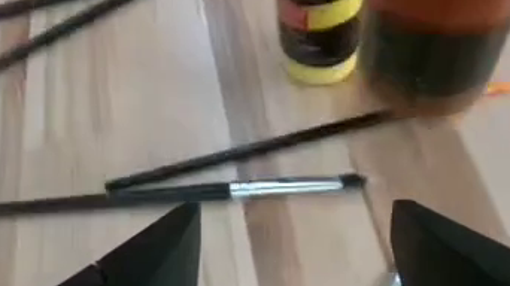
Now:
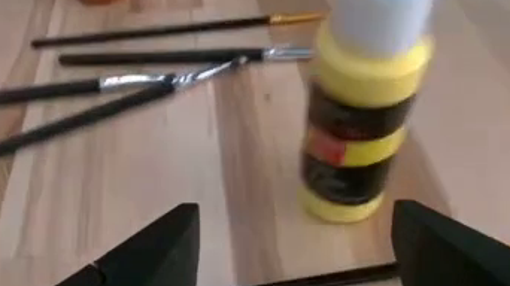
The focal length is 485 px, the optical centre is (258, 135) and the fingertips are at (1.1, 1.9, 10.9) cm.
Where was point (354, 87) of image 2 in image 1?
out of view
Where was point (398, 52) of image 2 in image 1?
out of view
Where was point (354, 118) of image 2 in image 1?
out of view
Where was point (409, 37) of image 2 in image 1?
out of view
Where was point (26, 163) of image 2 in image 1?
[38, 64]
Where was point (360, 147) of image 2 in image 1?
[324, 10]
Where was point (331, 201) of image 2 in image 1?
[310, 66]
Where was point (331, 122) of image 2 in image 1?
out of view
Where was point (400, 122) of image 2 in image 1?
out of view
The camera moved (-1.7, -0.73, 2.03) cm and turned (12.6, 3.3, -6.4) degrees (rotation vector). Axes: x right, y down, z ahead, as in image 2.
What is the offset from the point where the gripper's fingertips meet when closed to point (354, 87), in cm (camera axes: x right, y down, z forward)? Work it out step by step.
Match in image 1: out of view, so can't triangulate
Estimated depth ≈ 13.6 cm
Right of the camera = (x - centre x) * depth / focal length = (354 - 258) * 13.6 / 485 = 2.7 cm
Down from the camera = (y - centre y) * depth / focal length = (87 - 135) * 13.6 / 485 = -1.3 cm
From the fingertips = (right, down, depth) - fingertips = (2.7, -1.3, 13.6) - (1.1, 1.9, 10.9) = (1.6, -3.2, 2.7) cm
Would the fingertips close on that exact spot? no
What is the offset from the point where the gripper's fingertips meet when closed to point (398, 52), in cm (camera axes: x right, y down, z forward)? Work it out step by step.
Match in image 1: out of view, so can't triangulate
Estimated depth ≈ 13.0 cm
Right of the camera = (x - centre x) * depth / focal length = (398 - 258) * 13.0 / 485 = 3.8 cm
Down from the camera = (y - centre y) * depth / focal length = (52 - 135) * 13.0 / 485 = -2.2 cm
From the fingertips = (right, down, depth) - fingertips = (3.8, -2.2, 13.0) - (1.1, 1.9, 10.9) = (2.7, -4.1, 2.1) cm
Would the fingertips close on that exact spot? no
